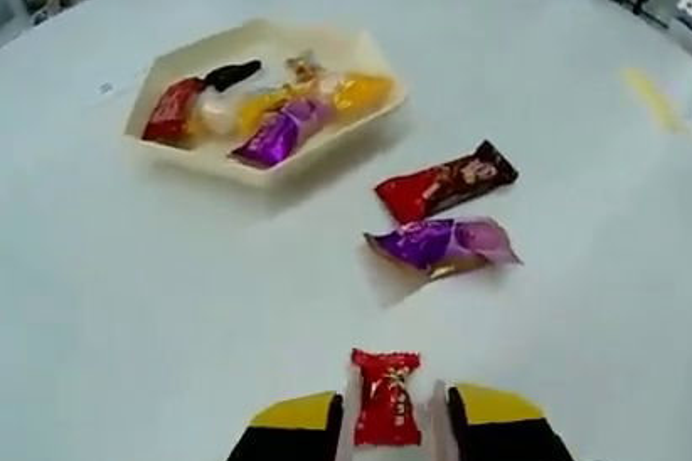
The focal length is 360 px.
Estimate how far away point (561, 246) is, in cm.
21.9
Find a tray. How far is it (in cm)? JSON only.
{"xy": [263, 39], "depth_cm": 30.2}
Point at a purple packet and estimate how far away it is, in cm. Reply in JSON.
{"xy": [441, 248], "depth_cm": 18.4}
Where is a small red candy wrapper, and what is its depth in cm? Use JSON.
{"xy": [386, 424], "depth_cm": 14.0}
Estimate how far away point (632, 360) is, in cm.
17.3
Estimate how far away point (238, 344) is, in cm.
15.4
